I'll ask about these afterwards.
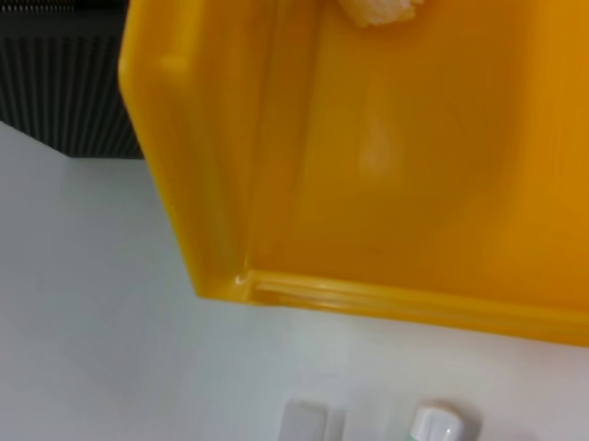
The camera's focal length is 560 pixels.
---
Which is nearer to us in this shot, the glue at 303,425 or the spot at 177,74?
spot at 177,74
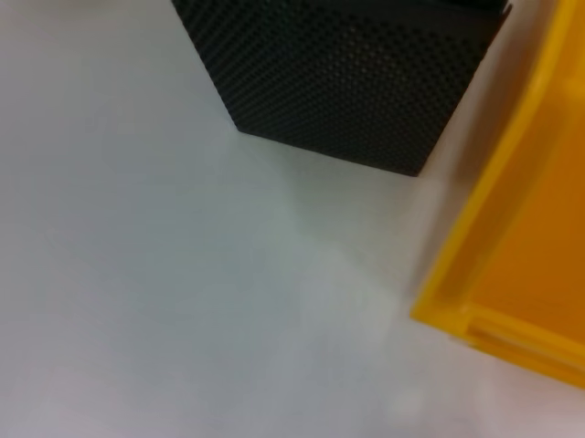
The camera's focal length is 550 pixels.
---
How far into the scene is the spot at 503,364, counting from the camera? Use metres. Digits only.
0.188
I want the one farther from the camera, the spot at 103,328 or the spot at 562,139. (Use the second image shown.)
spot at 103,328
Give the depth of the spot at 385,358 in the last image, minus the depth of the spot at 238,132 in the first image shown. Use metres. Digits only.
0.068
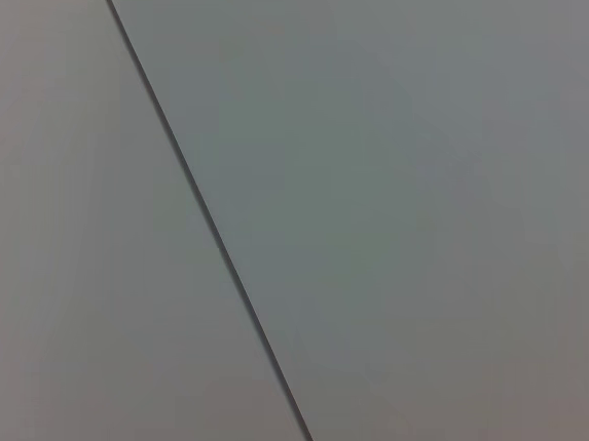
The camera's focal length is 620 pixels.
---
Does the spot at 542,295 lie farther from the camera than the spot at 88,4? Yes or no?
no
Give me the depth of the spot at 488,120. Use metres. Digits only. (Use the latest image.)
0.389
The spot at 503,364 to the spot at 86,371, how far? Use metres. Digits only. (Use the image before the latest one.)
0.144
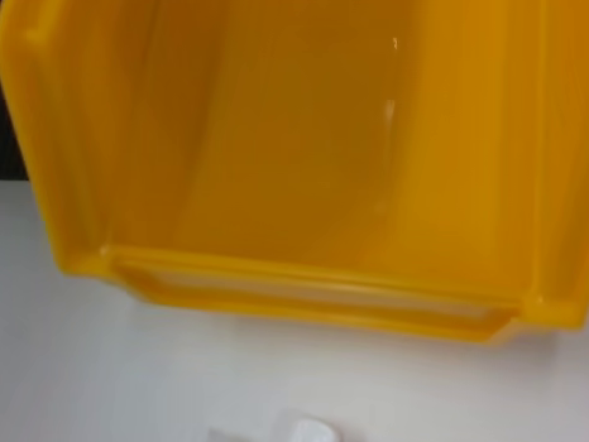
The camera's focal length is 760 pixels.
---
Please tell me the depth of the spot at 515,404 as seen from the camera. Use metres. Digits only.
0.243
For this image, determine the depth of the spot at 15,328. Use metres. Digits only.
0.268
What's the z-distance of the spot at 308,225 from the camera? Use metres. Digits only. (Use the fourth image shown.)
0.268
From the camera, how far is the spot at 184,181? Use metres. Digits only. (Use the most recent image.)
0.269
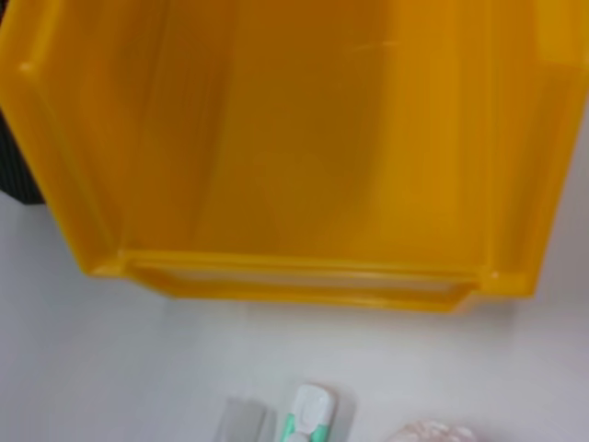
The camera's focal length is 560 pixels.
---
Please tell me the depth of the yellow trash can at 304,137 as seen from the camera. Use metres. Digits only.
0.250
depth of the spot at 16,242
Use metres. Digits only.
0.260
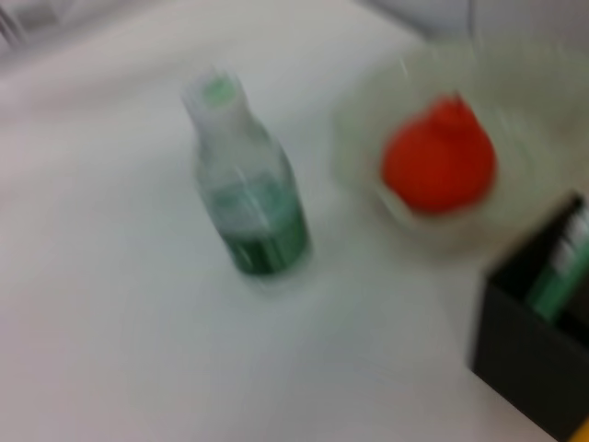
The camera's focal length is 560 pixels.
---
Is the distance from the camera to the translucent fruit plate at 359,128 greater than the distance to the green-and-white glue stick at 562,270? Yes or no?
yes
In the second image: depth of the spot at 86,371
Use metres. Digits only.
0.198
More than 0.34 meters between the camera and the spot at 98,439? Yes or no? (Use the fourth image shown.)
no
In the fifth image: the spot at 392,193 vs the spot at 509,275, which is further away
spot at 392,193
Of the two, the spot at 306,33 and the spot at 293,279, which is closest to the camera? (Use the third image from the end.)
spot at 293,279
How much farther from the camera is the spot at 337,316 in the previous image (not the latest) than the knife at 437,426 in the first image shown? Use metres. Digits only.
0.042
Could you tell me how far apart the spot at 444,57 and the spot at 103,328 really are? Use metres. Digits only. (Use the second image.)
0.150
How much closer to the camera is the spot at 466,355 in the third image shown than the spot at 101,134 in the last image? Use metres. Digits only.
0.156
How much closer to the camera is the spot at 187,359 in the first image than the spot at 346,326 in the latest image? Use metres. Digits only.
0.171
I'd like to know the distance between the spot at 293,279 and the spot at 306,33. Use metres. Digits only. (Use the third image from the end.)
0.129
